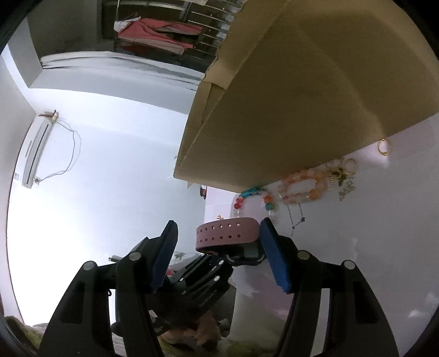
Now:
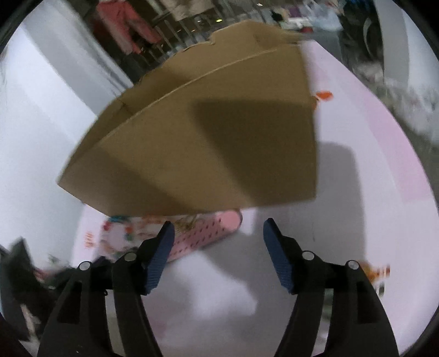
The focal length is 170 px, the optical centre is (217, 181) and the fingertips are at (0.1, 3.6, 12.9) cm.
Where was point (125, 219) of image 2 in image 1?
[260, 189]
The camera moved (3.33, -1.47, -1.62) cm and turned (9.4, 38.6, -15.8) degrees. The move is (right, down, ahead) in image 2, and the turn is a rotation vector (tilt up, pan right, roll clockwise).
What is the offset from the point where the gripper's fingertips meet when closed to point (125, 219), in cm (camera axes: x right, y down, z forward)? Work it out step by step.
Same point in image 1: (260, 189)
Lens distortion: too large to triangulate
Depth ≈ 22.1 cm
Right of the camera ≈ -13.8 cm
Down from the camera ≈ 5.5 cm
Offset = (right, down, depth) − fingertips = (-13.8, 5.5, 22.1) − (0.1, 3.6, 12.9) = (-13.9, 1.9, 9.2) cm
Between the fingers? no
